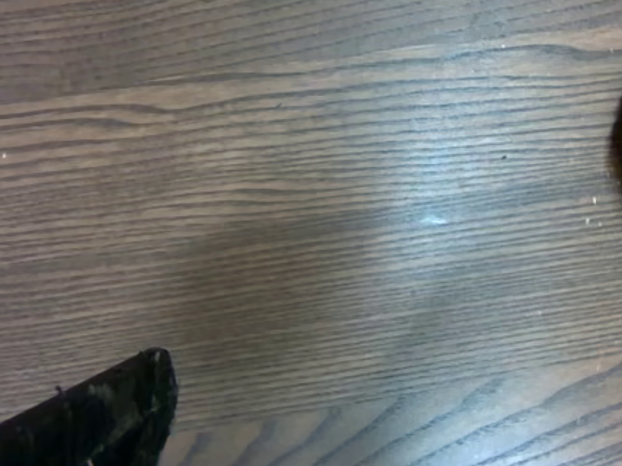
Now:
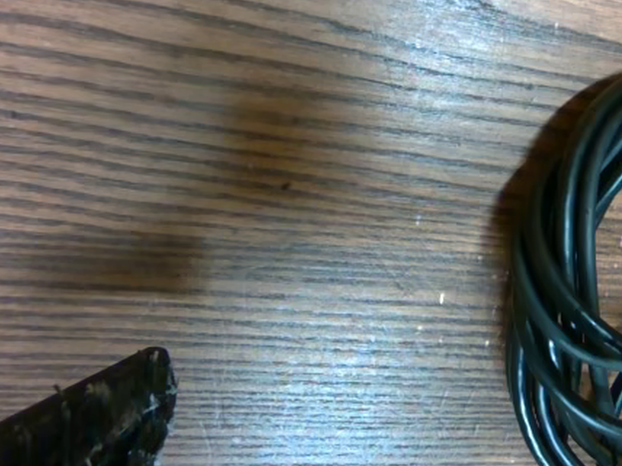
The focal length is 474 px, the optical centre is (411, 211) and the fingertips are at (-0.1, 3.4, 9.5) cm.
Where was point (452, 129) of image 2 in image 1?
[575, 112]
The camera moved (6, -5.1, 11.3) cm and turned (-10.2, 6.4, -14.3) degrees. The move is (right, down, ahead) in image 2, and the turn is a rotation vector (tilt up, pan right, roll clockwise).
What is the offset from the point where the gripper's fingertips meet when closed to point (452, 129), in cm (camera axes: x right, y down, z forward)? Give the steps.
In image 1: (575, 112)
Lens distortion: small
With the camera's turn undone = (575, 112) rotated by (10.2, -6.4, 14.3) degrees = (554, 64)
Shift in x = 554 - 452 = 102 px
Pixels from centre = 554 - 411 = 143 px
Depth = (focal length * move right - pixels from centre * move ahead) / shift = (474 * 6 - 143 * 11.3) / 102 = (2844 - 1615.9) / 102 = 1228.1 / 102 = 12.0 cm
Right of the camera = (x - centre x) * depth / focal length = (452 - 411) * 12.0 / 474 = 1.0 cm
Down from the camera = (y - centre y) * depth / focal length = (129 - 211) * 12.0 / 474 = -2.1 cm
From the fingertips = (right, down, depth) - fingertips = (1.0, -2.1, 12.0) - (-0.1, 3.4, 9.5) = (1.1, -5.5, 2.5) cm
Between the fingers? no
